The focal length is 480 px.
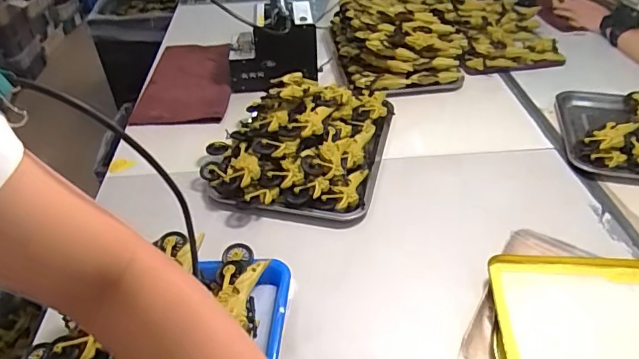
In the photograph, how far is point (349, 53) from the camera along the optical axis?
100.7 centimetres

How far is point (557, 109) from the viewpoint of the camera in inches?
36.89

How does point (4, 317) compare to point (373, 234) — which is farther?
point (4, 317)

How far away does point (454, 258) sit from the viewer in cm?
65.8

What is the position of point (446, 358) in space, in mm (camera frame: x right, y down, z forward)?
(144, 203, 541)

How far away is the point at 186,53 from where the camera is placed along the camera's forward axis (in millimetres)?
1176

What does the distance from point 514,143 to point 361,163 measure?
290 millimetres

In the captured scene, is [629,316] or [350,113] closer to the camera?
[629,316]

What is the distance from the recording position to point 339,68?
1086 mm

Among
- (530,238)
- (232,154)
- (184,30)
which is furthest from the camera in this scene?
(184,30)

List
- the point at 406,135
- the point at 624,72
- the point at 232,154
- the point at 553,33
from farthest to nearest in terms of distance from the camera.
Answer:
the point at 553,33 > the point at 624,72 > the point at 406,135 > the point at 232,154

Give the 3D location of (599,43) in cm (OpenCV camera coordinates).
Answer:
(65.9, -32.0, 112.5)

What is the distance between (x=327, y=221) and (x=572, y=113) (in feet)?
1.829

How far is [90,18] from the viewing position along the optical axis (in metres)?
1.723

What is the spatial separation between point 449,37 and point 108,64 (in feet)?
4.122

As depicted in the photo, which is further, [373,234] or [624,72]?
[624,72]

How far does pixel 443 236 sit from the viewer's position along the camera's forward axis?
2.258ft

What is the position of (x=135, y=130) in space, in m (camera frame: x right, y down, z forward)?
(-0.364, -0.097, 0.946)

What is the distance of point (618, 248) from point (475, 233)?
191 millimetres

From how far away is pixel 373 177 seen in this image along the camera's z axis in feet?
2.545

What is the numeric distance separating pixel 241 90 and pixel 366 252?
50.9cm

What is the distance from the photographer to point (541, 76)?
3.478ft

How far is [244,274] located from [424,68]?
611mm
